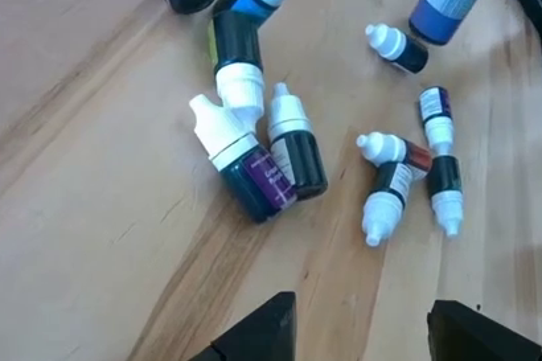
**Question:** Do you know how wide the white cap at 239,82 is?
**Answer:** 0.012 m.

